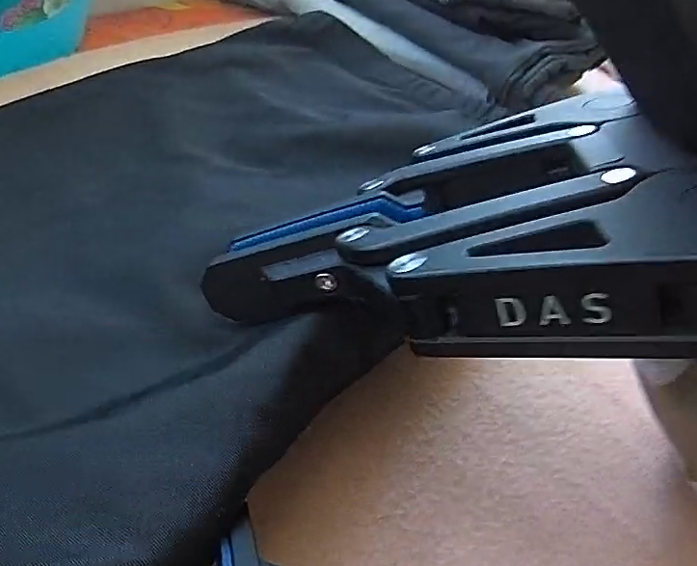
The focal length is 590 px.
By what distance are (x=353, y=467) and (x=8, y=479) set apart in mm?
88

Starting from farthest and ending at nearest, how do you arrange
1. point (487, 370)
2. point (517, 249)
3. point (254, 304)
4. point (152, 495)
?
1. point (487, 370)
2. point (254, 304)
3. point (152, 495)
4. point (517, 249)

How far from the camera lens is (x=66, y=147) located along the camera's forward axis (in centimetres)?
21.3

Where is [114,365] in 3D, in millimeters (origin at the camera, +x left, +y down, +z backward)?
(61, 21, -148)

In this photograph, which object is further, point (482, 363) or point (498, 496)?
point (482, 363)

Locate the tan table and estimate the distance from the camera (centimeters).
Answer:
[495,547], 14.7 centimeters

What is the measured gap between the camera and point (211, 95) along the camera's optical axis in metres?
0.251

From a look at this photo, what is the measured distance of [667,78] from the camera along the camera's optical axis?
94mm

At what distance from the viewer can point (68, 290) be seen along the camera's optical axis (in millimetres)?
165

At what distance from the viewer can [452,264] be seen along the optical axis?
0.310ft

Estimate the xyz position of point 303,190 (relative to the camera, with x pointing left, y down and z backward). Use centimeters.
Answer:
(1.5, -3.2, -20.8)

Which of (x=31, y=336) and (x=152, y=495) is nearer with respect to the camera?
(x=152, y=495)

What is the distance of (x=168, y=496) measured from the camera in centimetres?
11.6

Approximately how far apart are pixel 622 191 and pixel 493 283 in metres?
0.031

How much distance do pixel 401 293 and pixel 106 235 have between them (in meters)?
0.124

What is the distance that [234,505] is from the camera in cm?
11.7

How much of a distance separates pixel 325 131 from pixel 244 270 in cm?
11.7

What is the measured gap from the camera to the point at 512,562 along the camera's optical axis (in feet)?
0.475
